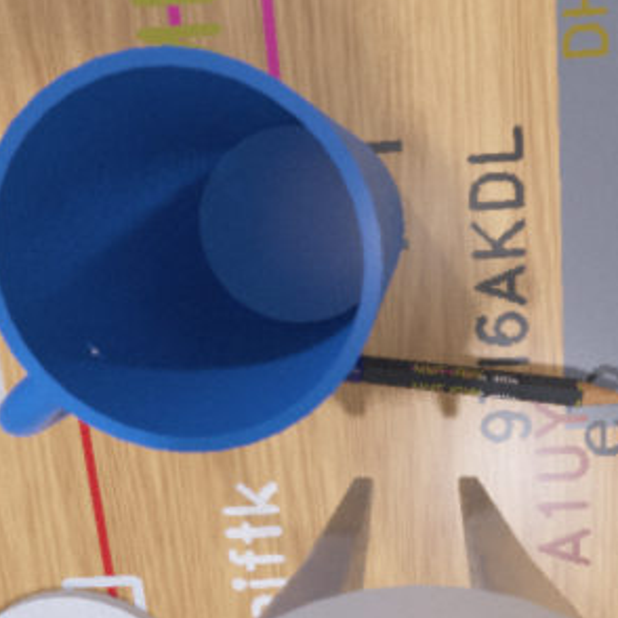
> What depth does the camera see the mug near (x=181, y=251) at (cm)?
Depth: 18.1 cm.
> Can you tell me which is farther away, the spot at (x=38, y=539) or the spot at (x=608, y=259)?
That's the spot at (x=38, y=539).
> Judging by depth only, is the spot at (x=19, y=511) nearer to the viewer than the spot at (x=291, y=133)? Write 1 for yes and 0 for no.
0
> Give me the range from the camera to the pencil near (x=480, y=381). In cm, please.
Estimated at 18.1 cm.
